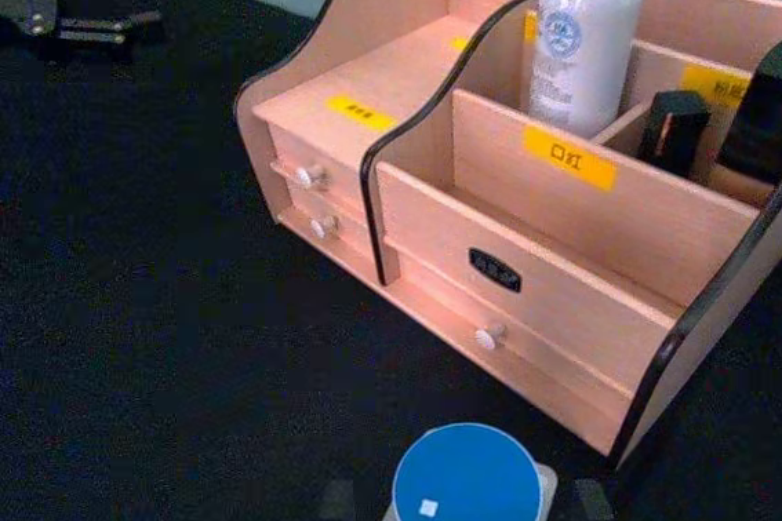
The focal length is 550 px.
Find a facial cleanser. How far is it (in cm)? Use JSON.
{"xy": [581, 55], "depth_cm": 23.5}
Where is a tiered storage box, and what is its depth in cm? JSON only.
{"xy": [552, 257], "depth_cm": 21.7}
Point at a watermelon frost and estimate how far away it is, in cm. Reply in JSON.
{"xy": [465, 507], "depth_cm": 18.7}
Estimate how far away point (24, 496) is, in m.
0.260
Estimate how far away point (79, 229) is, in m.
0.388
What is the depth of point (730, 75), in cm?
23.6
